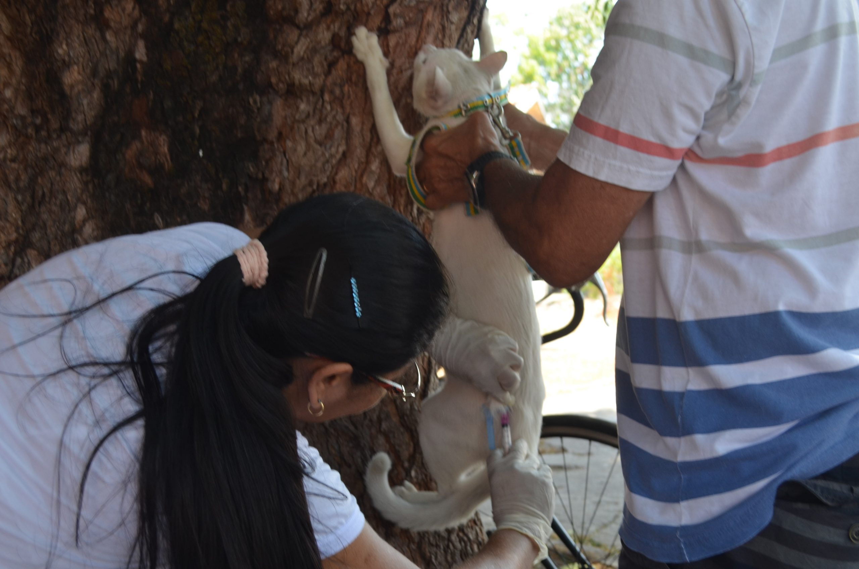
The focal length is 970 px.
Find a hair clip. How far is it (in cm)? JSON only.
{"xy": [319, 282], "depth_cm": 75.5}
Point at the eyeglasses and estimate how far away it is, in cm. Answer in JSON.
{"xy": [398, 386], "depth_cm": 83.9}
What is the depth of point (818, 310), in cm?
74.4
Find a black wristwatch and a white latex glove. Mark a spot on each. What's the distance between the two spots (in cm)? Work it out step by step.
Black wristwatch: pixel (478, 175), depth ≈ 97.0 cm
White latex glove: pixel (522, 494), depth ≈ 98.5 cm
Offset in the image plane ≈ 32.7 cm
Depth offset = 98.5 - 97.0 = 1.5 cm
Straight-line distance = √(offset in the image plane² + depth offset²) = √(32.7² + 1.5²) = 32.7 cm
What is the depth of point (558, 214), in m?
0.789
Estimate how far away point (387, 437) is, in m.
1.188
